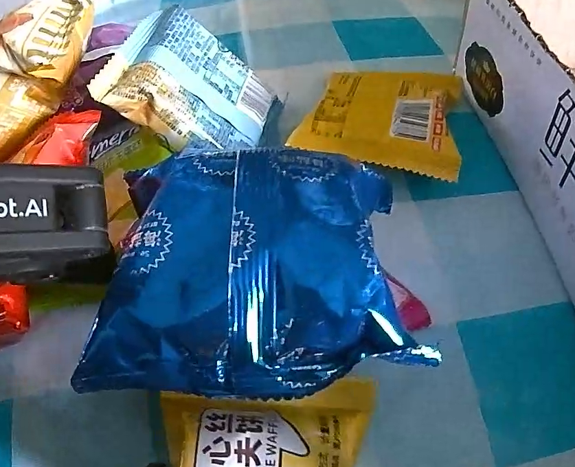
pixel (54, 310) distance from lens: 7.4 inches
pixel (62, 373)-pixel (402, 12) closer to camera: pixel (62, 373)
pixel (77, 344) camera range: 7.0 inches
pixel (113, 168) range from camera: 7.9 inches
